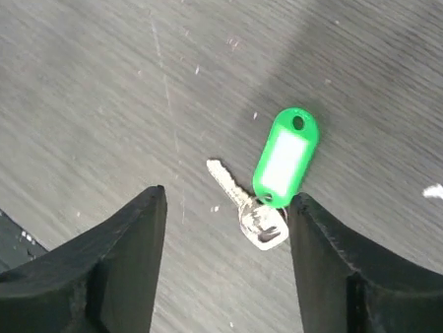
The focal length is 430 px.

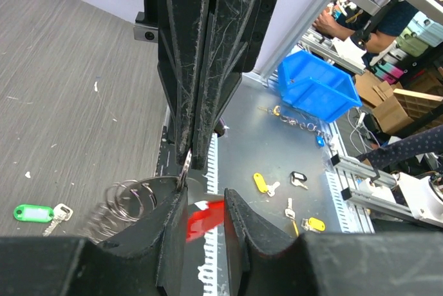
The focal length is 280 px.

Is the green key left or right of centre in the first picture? right
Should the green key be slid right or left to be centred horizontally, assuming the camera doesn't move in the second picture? right
